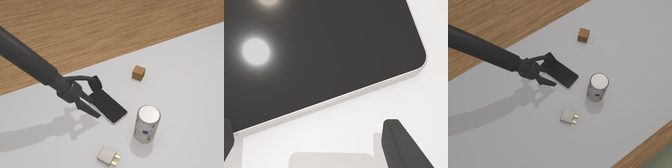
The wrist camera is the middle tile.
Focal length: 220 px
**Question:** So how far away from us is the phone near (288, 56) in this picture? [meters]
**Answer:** The depth is 0.117 m.

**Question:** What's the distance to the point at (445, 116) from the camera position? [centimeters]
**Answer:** Depth: 13.9 cm.

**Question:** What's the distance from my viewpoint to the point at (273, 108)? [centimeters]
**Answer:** Looks like 11.2 cm.

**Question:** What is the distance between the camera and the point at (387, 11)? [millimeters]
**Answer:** Somewhere near 131 mm.

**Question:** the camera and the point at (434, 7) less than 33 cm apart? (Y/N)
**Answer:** Y

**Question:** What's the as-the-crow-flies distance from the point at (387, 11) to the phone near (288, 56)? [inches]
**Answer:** Estimated: 2.5 in.

